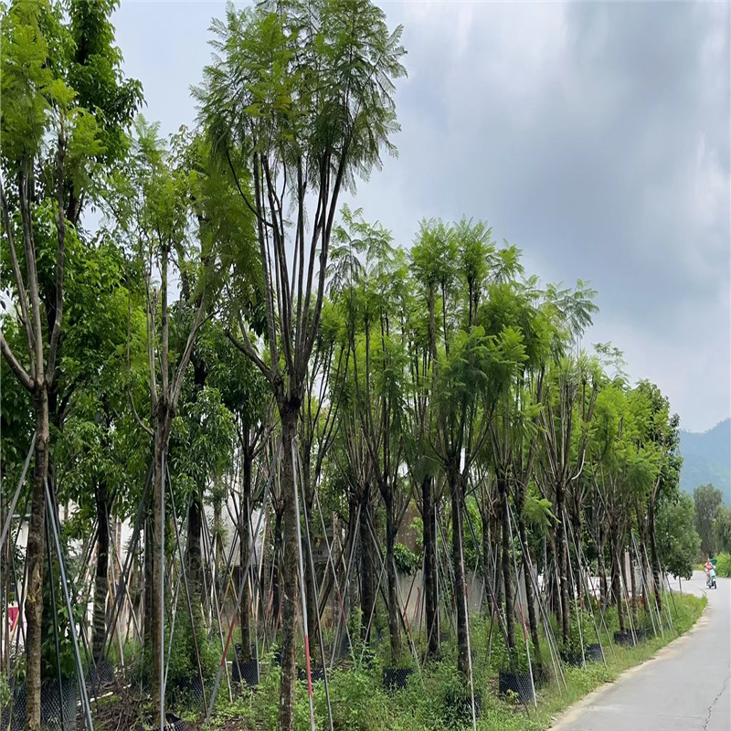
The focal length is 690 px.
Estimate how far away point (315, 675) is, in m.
8.461
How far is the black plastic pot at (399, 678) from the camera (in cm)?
805.5
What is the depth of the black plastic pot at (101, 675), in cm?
718.6
